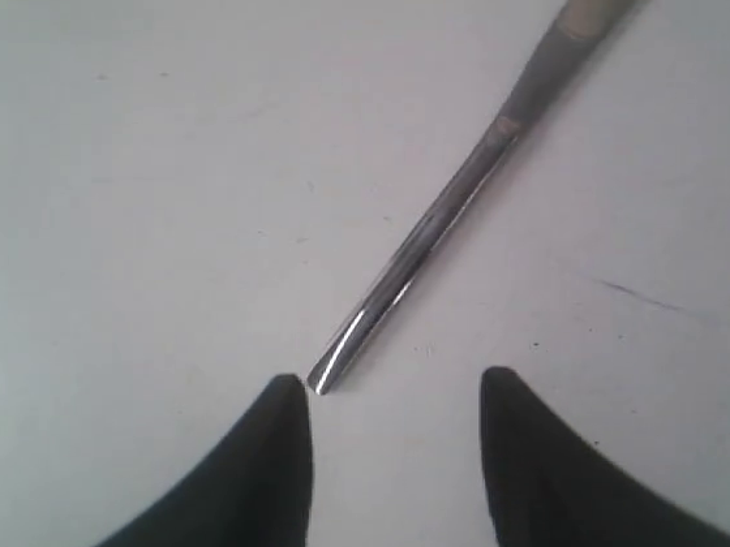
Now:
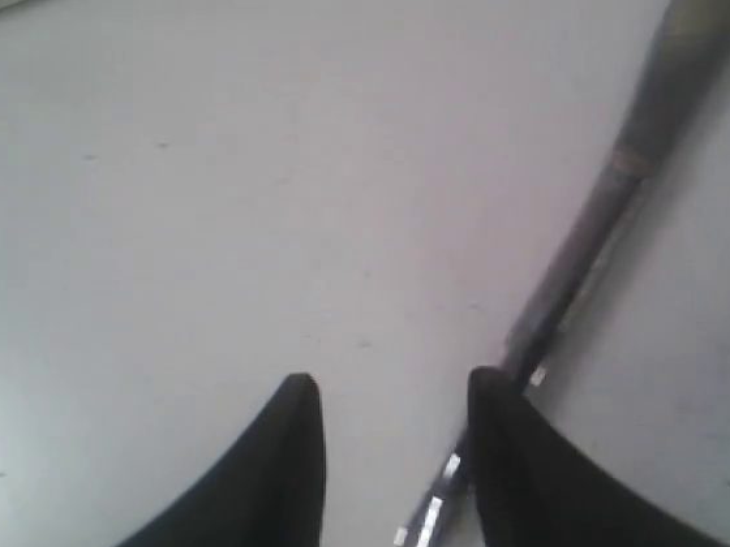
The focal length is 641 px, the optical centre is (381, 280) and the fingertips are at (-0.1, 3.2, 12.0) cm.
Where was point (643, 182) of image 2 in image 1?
[515, 139]
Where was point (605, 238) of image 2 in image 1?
[479, 181]
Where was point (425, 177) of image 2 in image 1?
[356, 123]
